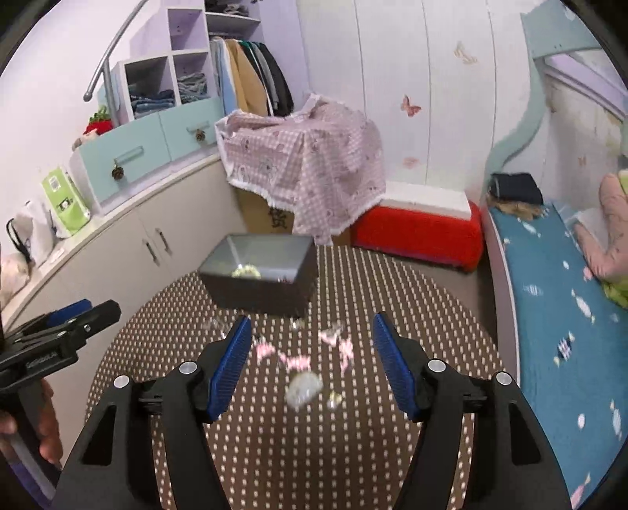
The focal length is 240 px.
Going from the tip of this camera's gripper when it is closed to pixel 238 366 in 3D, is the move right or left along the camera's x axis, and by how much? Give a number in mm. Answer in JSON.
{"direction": "left", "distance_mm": 31}

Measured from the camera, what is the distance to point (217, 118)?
0.99 m

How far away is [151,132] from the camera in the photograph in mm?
727

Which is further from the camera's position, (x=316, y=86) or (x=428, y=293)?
(x=316, y=86)

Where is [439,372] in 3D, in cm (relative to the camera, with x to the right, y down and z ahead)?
(4.3, 3.7, 6.7)

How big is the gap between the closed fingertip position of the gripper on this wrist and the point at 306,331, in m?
0.17

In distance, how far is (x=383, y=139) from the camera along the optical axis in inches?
51.87

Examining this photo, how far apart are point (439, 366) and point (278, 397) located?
20.3 cm

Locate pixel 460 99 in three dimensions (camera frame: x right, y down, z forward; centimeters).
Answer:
(84.7, -90.7, 93.0)

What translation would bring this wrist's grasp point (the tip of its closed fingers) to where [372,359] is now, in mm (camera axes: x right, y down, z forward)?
(68, 71, 118)

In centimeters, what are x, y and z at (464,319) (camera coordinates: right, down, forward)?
(20.1, 7.5, 26.1)

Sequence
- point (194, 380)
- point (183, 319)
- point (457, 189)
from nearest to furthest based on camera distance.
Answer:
point (194, 380), point (183, 319), point (457, 189)

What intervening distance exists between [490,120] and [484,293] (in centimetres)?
99.8

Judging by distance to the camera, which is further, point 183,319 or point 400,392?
point 183,319

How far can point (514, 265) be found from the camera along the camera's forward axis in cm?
68.5

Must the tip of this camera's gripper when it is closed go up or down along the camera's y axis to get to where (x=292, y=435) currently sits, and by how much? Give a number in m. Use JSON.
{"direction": "down", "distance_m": 0.131}

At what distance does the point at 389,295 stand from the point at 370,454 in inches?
8.13

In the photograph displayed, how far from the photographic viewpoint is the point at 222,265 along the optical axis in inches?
12.12

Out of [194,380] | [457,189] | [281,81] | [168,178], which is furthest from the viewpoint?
[457,189]

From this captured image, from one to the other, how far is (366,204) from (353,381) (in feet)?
3.68

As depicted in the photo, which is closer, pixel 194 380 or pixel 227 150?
pixel 194 380

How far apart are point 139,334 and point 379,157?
1.35 metres

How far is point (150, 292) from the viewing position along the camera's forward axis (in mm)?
806

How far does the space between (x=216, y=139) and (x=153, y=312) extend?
39.25 inches

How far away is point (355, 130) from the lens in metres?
1.06

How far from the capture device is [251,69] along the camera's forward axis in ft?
3.15

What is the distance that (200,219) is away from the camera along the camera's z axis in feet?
3.21
